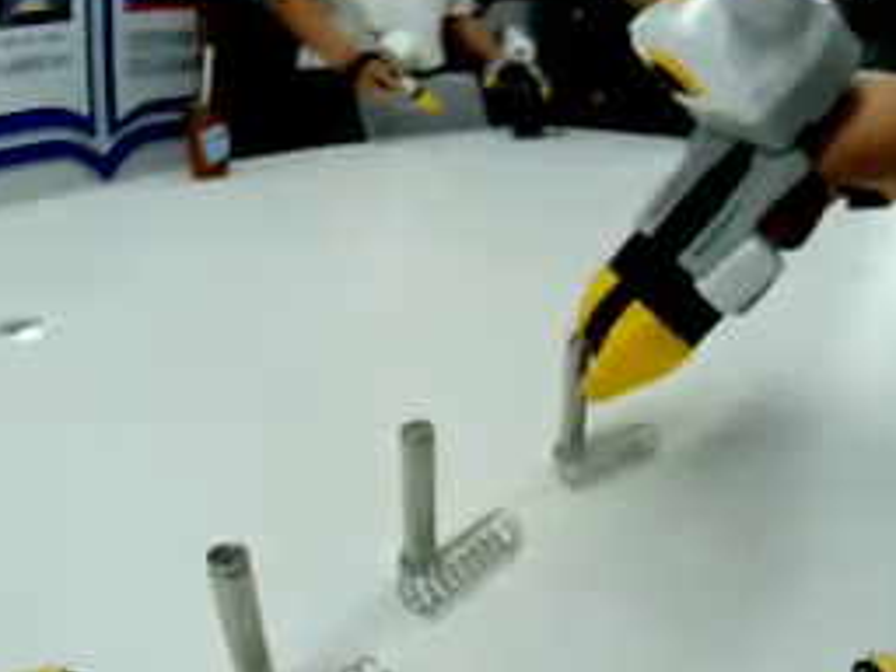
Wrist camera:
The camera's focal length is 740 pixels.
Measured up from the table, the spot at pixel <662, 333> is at 7.3 centimetres.
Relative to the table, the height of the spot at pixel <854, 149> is 15.3 centimetres.
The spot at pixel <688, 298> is 8.8 centimetres above the table.
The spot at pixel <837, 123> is 16.2 centimetres above the table.
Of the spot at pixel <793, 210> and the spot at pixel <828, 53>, the spot at pixel <828, 53> is higher.
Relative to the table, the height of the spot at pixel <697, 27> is 19.2 centimetres.
